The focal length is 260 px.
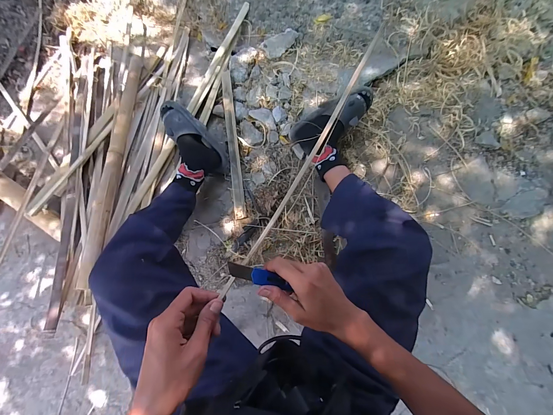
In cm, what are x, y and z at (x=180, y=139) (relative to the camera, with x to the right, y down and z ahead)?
(-32.1, -22.9, 88.1)

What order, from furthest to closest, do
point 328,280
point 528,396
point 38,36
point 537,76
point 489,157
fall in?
point 38,36 → point 537,76 → point 489,157 → point 528,396 → point 328,280

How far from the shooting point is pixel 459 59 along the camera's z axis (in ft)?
3.460

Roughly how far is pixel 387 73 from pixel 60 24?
1477 mm

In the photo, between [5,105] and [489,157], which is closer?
[489,157]

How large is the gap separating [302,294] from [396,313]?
293mm

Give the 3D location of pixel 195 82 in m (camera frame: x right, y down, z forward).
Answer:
(-0.347, -0.538, 1.131)

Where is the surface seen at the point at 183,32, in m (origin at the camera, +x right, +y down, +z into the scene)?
(-0.422, -0.796, 1.193)

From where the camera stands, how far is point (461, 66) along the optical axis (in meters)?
1.056

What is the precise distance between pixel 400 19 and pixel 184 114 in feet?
2.951

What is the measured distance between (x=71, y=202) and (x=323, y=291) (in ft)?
2.924

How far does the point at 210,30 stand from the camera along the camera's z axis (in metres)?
1.159

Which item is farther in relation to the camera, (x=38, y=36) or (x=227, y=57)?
(x=38, y=36)

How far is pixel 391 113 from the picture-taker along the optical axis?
3.336ft

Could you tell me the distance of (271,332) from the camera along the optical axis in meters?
0.822

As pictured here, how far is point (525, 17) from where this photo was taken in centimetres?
110.2

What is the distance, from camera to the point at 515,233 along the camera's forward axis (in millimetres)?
913

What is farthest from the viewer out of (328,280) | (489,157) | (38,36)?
(38,36)

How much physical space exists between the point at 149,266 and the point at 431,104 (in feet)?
3.698

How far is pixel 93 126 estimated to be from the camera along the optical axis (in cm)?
99.0

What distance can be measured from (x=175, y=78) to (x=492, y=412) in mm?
1612

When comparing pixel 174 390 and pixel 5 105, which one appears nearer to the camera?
pixel 174 390

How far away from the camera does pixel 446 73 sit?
3.404 ft
